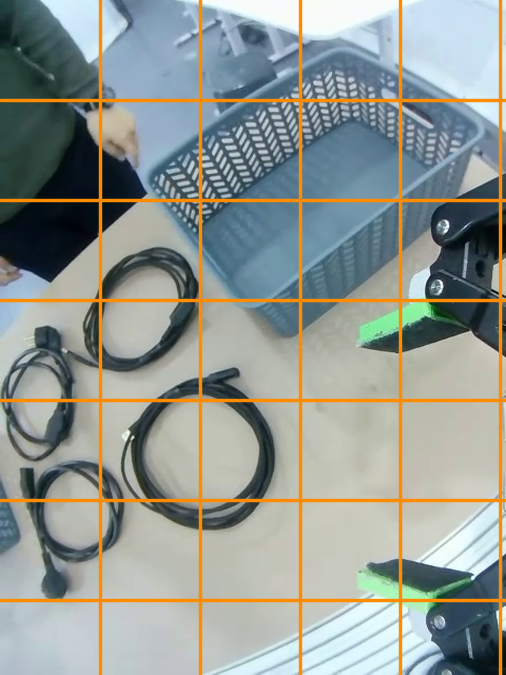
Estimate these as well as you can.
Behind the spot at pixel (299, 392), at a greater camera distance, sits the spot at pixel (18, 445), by 8.5cm.
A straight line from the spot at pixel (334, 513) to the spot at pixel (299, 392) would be 13.0cm long.
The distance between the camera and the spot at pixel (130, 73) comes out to 220.8cm.
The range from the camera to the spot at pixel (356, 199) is 44.1cm.
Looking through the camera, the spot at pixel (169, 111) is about 189.4cm away.
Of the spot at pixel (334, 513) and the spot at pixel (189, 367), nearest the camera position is the spot at pixel (334, 513).
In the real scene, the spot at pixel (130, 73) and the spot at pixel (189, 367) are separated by 277.6cm, point to point.
